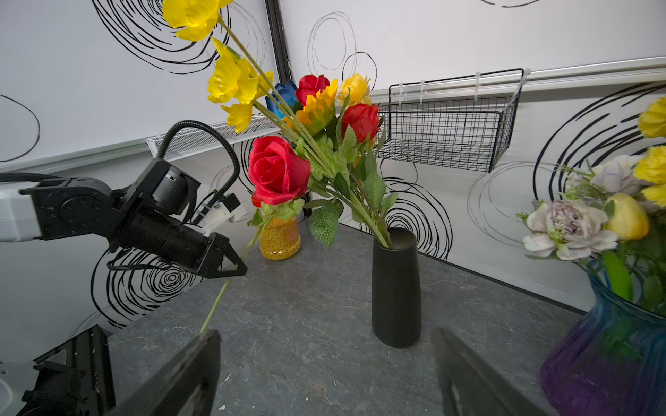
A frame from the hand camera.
Depth to the black vase, please. Answer in cm.
38.5

what sideways move puts the gripper in line with the black vase (cm)?
right by 11.5

